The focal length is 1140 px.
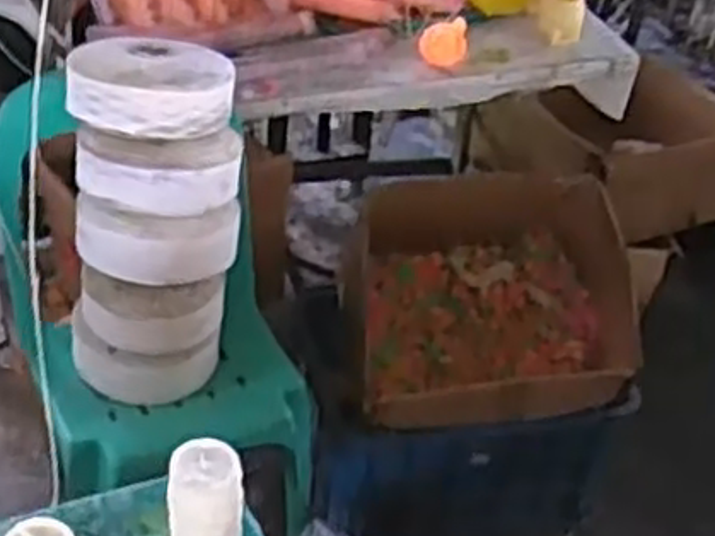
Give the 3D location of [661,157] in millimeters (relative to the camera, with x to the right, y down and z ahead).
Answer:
(551, -202, 2149)

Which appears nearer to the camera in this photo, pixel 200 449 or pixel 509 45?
pixel 200 449

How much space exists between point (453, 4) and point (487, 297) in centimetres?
47.0

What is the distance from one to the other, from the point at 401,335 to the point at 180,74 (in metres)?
0.626

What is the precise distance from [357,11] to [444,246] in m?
0.409

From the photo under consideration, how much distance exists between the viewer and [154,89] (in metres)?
1.417

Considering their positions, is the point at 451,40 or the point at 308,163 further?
the point at 308,163

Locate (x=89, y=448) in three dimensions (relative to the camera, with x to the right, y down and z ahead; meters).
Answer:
(-0.349, 0.234, 1.465)

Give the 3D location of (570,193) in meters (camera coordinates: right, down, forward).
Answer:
(0.331, -0.117, 1.824)

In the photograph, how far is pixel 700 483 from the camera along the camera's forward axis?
201.9 cm

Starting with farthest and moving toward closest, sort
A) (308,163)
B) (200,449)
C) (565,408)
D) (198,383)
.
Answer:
(308,163) → (565,408) → (198,383) → (200,449)

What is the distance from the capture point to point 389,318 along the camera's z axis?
1858mm

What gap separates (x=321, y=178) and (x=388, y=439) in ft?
3.033

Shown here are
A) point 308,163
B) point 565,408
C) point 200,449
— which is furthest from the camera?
point 308,163

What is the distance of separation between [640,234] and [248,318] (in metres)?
0.902

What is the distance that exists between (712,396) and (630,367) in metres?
0.431

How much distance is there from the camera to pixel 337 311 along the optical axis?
1879mm

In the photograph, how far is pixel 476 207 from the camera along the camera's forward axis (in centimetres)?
188.3

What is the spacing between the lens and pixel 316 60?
1.712 metres

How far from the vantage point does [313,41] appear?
69.48 inches

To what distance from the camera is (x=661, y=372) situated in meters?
2.110

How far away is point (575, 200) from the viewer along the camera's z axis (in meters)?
1.822

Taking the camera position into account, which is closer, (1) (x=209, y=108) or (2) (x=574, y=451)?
(1) (x=209, y=108)
